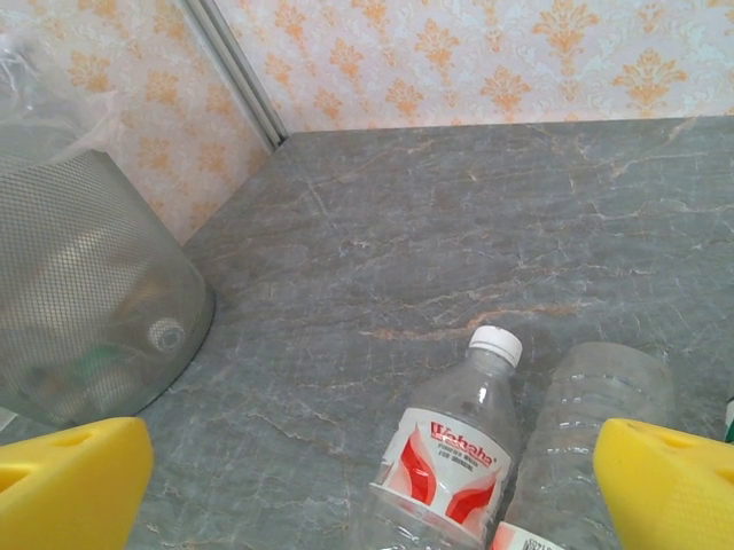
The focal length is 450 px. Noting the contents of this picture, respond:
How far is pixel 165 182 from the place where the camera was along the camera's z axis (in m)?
0.68

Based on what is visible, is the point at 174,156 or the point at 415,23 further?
the point at 174,156

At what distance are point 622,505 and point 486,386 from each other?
0.18 metres

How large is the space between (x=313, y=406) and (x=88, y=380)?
0.663ft

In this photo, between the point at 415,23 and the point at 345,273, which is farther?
the point at 415,23

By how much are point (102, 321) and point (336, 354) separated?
0.652ft

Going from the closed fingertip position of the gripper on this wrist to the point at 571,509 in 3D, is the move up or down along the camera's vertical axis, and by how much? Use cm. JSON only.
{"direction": "down", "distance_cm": 6.7}

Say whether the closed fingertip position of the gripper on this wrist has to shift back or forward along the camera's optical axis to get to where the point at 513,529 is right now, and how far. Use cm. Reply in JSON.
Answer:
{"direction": "forward", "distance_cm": 10.2}

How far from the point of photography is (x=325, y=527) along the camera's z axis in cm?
28.7

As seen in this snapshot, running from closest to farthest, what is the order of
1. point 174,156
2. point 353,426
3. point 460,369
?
1. point 460,369
2. point 353,426
3. point 174,156

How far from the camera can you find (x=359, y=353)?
0.38 metres

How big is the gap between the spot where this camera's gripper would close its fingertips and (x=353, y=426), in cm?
25.0

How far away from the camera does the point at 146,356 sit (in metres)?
0.41

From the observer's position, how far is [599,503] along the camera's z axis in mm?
189

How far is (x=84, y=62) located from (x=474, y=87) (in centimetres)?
49.3

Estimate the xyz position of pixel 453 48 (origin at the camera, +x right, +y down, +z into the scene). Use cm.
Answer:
(9.3, -25.3, 50.7)

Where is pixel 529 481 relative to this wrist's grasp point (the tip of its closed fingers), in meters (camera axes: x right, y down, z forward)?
(0.075, 0.065, 0.118)

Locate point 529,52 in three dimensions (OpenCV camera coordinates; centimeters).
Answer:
(16.4, -22.9, 46.4)

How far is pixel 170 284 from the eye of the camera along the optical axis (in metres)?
0.44

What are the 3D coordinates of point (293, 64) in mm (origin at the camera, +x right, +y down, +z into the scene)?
(-116, -306, 661)

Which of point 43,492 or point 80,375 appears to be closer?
point 43,492

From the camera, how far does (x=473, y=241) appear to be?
415 millimetres

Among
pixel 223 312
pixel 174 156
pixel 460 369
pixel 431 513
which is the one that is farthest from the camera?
pixel 174 156

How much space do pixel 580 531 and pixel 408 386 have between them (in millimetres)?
164

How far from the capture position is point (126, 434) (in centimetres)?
8.5

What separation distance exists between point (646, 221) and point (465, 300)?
0.16 metres

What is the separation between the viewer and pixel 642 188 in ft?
1.25
